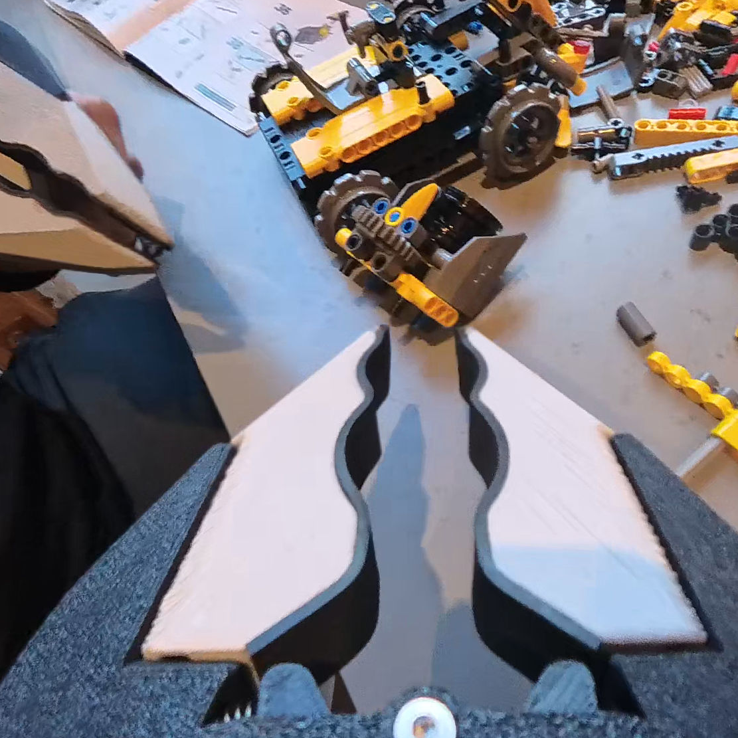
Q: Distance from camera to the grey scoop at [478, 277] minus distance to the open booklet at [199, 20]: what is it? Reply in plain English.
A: Looks like -21.1 cm.
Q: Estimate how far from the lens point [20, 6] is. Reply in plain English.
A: Roughly 58.1 cm from the viewpoint.
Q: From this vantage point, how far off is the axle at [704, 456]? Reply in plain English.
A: Roughly 15.4 cm from the viewpoint.
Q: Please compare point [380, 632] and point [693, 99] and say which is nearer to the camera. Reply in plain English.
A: The closer one is point [380, 632].
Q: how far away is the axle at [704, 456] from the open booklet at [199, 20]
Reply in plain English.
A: Somewhere around 44.0 cm.
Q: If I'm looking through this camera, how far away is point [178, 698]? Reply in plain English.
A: 5.9 cm, roughly.
